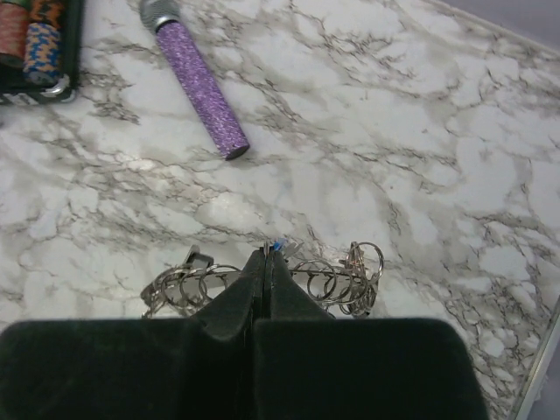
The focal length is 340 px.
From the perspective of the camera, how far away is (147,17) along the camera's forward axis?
1.387 feet

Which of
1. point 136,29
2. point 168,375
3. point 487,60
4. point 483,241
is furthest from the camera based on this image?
point 136,29

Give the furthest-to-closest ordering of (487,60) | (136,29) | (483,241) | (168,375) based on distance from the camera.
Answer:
1. (136,29)
2. (487,60)
3. (483,241)
4. (168,375)

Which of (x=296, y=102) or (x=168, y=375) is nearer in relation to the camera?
(x=168, y=375)

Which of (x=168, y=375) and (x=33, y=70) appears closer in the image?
(x=168, y=375)

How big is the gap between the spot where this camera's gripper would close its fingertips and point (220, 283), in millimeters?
287

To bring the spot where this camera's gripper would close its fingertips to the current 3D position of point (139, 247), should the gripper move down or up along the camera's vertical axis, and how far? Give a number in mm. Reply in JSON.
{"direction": "down", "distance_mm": 24}

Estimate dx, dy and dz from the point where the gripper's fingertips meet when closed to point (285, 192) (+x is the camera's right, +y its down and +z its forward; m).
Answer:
(0.010, -0.043, 0.276)

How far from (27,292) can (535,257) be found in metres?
0.619

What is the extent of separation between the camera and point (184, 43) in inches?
16.42

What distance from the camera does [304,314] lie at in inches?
3.18

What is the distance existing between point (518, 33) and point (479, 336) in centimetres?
38.9

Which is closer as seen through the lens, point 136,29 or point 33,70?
point 33,70

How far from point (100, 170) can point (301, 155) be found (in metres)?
0.260

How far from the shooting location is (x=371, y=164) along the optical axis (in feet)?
1.397

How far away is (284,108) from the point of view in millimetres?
441

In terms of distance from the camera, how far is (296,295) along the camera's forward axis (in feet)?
0.310

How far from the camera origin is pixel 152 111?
1.471 ft

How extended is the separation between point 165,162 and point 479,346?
1.431ft

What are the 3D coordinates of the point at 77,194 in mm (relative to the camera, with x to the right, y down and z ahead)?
(-263, -22, 437)

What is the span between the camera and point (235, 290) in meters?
0.098

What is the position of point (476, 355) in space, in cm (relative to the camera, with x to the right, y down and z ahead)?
(22.2, 16.5, 38.9)

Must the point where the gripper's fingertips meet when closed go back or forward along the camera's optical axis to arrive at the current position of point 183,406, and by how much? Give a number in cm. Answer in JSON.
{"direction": "back", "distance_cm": 11.3}

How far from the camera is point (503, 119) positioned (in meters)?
0.427

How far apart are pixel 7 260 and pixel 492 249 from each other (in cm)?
59.8

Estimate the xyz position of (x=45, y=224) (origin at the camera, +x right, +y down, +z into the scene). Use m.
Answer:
(-0.302, 0.016, 0.433)

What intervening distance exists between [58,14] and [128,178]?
0.745 feet
